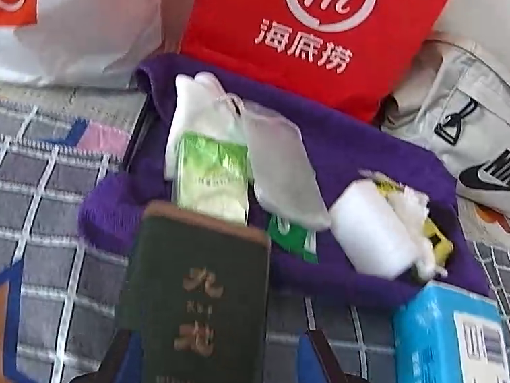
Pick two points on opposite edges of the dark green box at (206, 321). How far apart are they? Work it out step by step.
True size ≈ 7.7 cm
Opposite edges: (117, 316), (266, 326)
Apparent size = √((266 − 117)² + (326 − 316)²) = 149 px
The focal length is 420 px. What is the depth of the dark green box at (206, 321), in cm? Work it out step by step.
Depth = focal length × true size ÷ apparent size = 420 × 7.7 ÷ 149 = 21.7 cm
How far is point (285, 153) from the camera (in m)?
0.35
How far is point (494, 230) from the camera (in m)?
0.48
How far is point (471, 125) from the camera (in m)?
0.41
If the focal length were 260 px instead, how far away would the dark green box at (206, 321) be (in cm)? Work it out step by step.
Depth = focal length × true size ÷ apparent size = 260 × 7.7 ÷ 149 = 13.4 cm
